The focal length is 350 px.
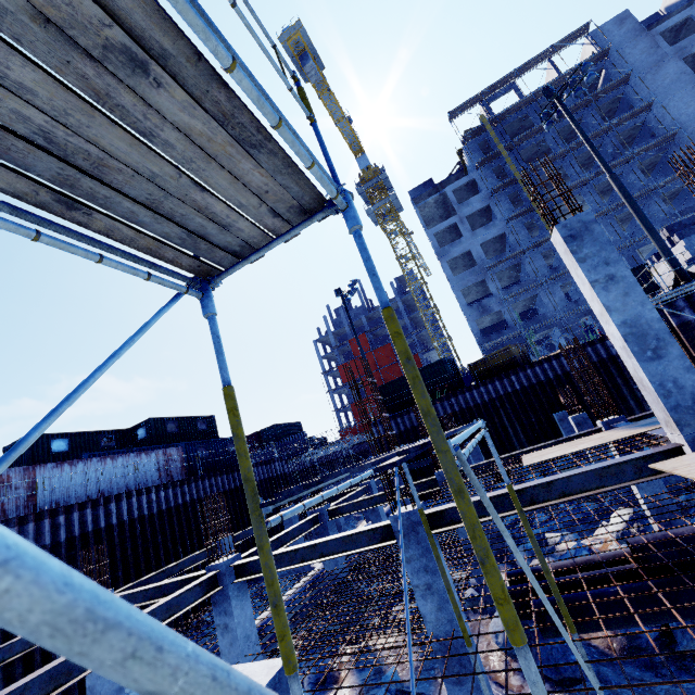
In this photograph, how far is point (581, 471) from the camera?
585cm

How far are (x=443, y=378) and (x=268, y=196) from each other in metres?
23.9

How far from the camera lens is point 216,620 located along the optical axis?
8.13 metres

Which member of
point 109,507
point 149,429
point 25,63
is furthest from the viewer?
point 149,429

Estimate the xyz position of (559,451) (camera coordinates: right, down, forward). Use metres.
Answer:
(4.98, 2.43, 8.16)

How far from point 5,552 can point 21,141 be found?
7.46 feet

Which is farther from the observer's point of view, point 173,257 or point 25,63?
point 173,257

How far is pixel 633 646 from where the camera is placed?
24.7 ft

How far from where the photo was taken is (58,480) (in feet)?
53.6

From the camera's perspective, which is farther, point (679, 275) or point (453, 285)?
point (453, 285)

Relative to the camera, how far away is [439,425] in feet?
7.14

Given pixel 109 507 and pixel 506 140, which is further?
pixel 506 140

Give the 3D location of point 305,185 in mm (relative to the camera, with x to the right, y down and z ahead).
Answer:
(-302, -1173, 2512)

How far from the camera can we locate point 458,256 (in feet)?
139

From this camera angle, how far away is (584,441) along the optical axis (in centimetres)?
830

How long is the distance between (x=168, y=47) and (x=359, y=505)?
43.0ft

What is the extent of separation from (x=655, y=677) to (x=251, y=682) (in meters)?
10.8

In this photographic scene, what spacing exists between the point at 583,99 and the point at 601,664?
47600 mm

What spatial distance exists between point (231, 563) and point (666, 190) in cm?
4651

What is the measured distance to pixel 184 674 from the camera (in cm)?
33

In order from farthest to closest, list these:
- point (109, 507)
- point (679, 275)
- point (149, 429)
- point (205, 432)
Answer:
point (205, 432) > point (149, 429) > point (109, 507) > point (679, 275)

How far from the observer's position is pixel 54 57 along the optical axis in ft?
4.75

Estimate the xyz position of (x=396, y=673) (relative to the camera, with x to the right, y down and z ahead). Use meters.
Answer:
(1.29, 8.50, 9.05)
